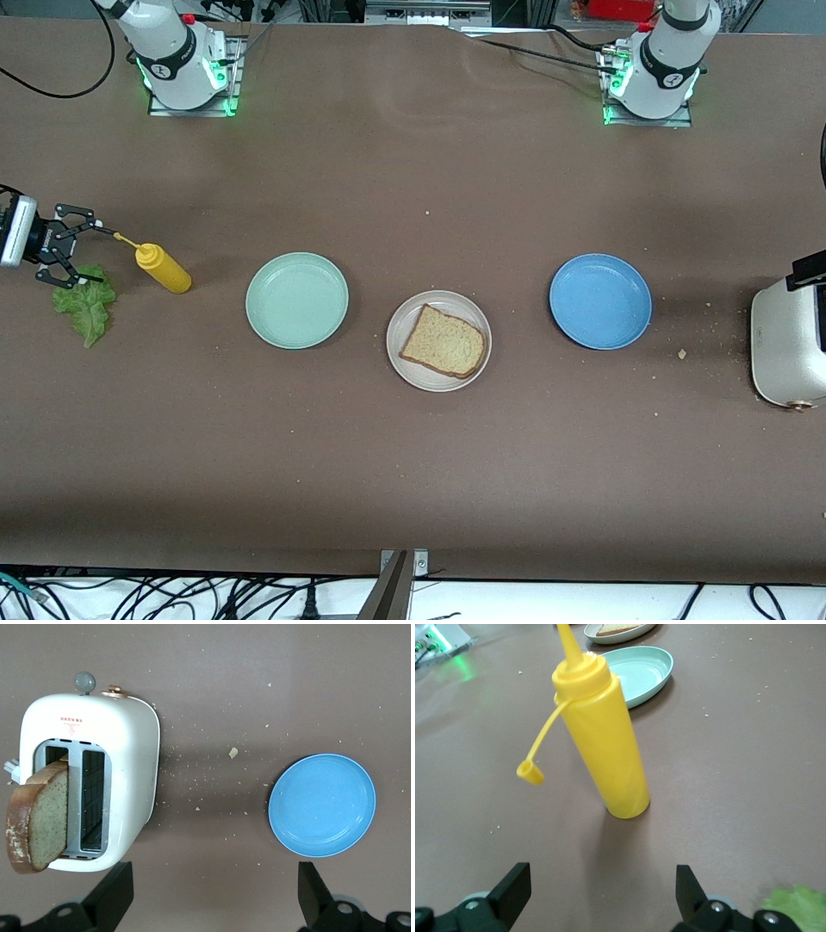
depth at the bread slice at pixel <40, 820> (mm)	284
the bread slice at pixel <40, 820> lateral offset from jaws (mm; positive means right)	-187
